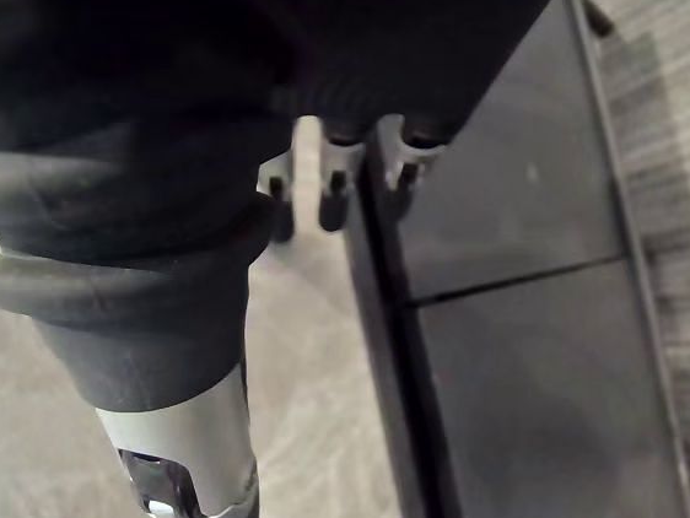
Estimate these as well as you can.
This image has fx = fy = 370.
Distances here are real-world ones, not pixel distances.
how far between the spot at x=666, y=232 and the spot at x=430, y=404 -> As the crow flies, the spot at x=666, y=232 to the spot at x=430, y=404 is 481 millimetres.
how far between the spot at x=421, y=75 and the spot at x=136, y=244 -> As the crow flies, the spot at x=421, y=75 to the spot at x=136, y=244 is 58 millimetres.
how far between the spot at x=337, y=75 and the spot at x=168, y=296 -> As the crow flies, the spot at x=337, y=75 to the spot at x=168, y=296 is 45 millimetres.
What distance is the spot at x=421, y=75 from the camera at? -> The spot at x=421, y=75 lies at roughly 72 millimetres from the camera.
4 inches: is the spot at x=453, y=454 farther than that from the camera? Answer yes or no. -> yes
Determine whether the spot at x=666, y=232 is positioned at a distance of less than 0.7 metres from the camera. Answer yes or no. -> yes
